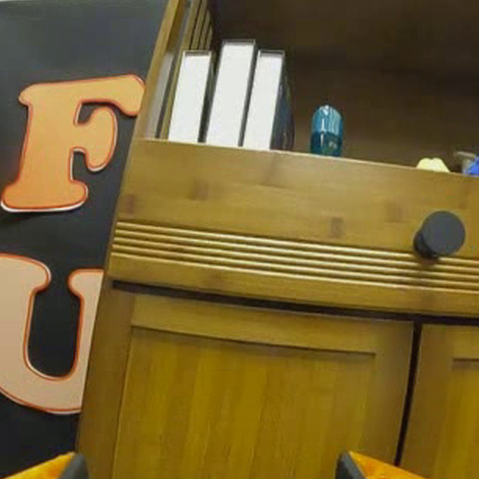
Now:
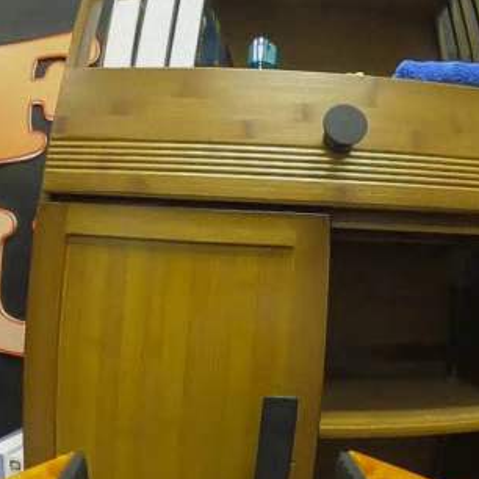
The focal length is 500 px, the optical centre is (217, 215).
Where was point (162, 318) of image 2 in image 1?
[231, 422]
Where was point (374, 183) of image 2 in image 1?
[460, 291]
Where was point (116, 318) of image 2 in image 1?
[182, 419]
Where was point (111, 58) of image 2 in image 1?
[179, 125]
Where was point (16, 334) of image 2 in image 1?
[44, 394]
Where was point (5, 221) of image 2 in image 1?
[39, 273]
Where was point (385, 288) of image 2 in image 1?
hidden
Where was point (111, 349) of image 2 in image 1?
[174, 450]
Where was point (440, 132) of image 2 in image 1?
out of view
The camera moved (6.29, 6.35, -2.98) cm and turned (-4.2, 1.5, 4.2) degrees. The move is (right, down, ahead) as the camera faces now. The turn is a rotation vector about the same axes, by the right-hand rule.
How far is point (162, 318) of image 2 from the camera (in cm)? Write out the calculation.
Match in image 1: (231, 422)
Lens distortion: too large to triangulate
Depth by eye ≈ 42.9 cm
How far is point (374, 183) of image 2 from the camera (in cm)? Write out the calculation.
Match in image 1: (460, 291)
Lens distortion: too large to triangulate
Depth by eye ≈ 43.8 cm
